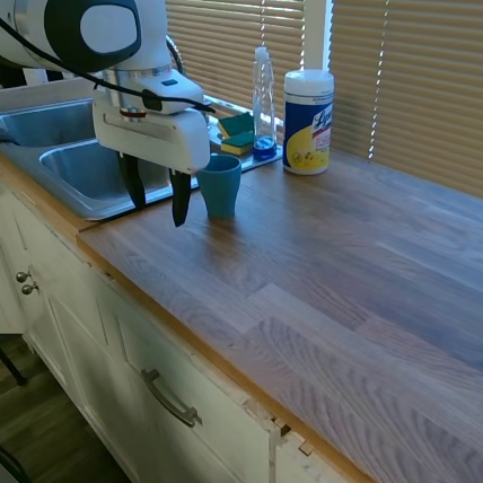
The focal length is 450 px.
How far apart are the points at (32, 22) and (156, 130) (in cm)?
18.1
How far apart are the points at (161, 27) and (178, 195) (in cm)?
21.2
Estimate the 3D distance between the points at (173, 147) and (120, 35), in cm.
14.4
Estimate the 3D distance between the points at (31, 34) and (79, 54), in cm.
5.0
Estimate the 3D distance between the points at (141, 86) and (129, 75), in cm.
2.0
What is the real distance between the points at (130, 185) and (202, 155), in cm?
16.6
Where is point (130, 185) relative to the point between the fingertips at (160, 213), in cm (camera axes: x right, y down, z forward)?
-4.5, -4.2, -0.5
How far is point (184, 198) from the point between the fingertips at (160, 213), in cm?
6.8
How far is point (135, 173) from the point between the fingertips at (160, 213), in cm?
7.0
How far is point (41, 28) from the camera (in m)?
0.43
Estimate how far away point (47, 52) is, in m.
0.45
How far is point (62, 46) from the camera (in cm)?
43.7
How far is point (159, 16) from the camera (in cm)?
52.3
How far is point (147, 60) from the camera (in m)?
0.53
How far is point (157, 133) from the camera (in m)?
0.58
